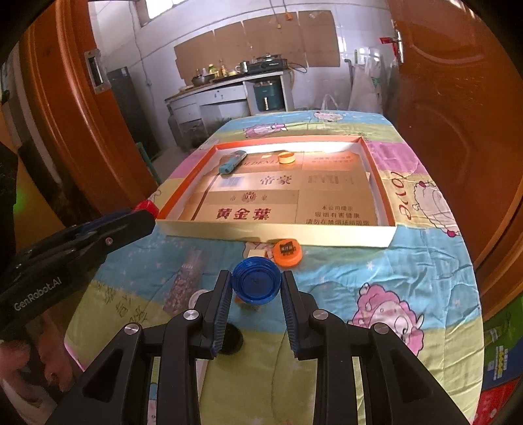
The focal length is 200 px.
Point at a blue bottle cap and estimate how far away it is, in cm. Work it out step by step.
Location: (257, 285)
Endpoints: (239, 263), (274, 298)
Span in pixels = √((274 − 239)² + (298 − 263)²) = 49 px
True span ≈ 3.1 cm
Depth = focal length × true span ÷ span in pixels = 200 × 3.1 ÷ 49 = 12.7 cm
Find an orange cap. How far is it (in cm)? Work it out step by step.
Location: (288, 250)
Endpoints: (272, 255), (302, 252)
Span in pixels = √((302 − 272)² + (255 − 252)²) = 30 px
True span ≈ 3.1 cm
Depth = focal length × true span ÷ span in pixels = 200 × 3.1 ÷ 30 = 20.7 cm
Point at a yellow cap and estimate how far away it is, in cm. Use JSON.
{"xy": [287, 158], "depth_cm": 33.2}
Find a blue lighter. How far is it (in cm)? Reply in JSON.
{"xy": [231, 162], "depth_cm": 36.0}
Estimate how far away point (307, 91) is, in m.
1.670
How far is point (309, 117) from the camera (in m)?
0.525
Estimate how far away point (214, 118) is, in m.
1.884
